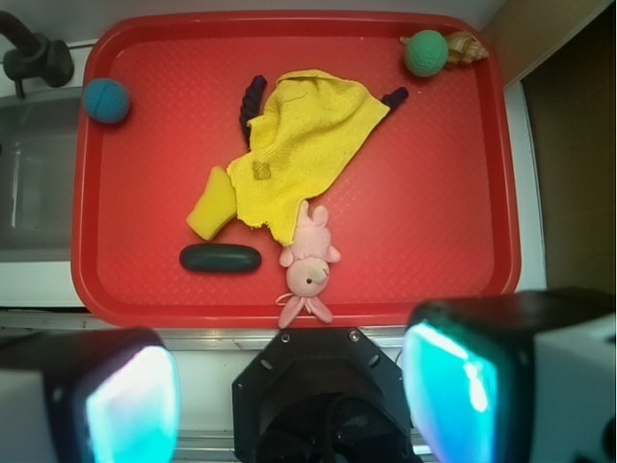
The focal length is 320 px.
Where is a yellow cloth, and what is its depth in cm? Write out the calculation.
Pixel: (303, 145)
Edges: (241, 220), (345, 79)
Size in pixels = sqrt((345 - 241)**2 + (220 - 79)**2) = 175 px
True size ~ 15.4 cm
Distance = focal length * true size / size in pixels = 320 * 15.4 / 175 = 28.2 cm
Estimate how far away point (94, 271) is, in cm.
29.3
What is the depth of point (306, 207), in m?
0.275
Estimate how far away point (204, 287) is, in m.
0.295
